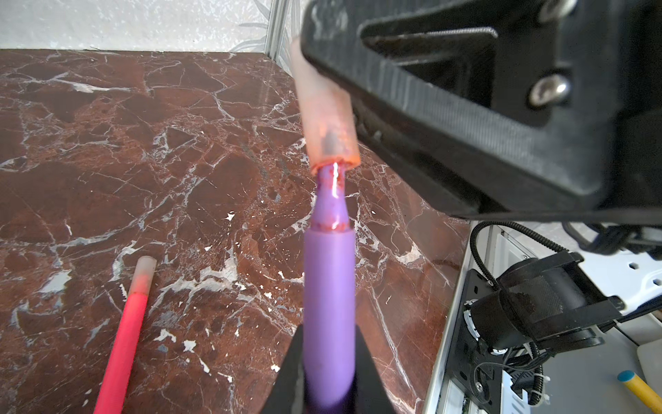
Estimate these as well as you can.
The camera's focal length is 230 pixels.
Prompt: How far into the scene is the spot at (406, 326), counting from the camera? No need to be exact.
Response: The distance between the lens and the spot at (406, 326) is 31 cm.

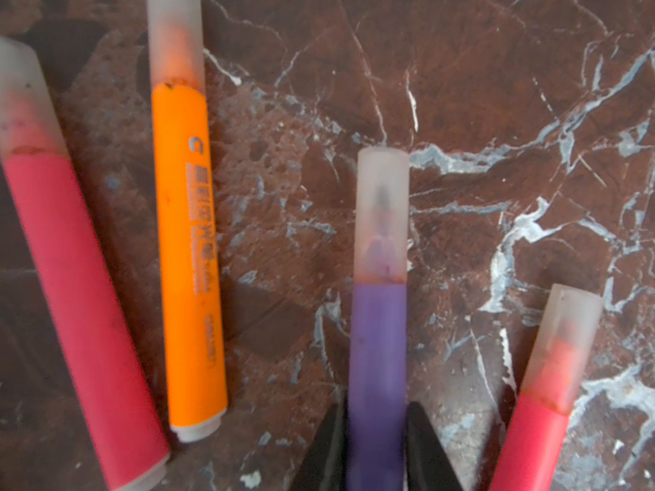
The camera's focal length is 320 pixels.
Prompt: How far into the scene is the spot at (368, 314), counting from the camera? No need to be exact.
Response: The distance between the lens and the spot at (368, 314) is 9 cm.

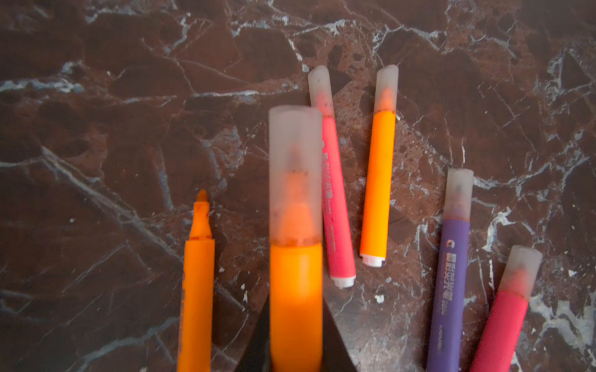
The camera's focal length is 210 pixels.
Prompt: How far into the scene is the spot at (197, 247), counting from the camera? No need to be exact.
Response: The distance between the lens and the spot at (197, 247) is 11 cm.

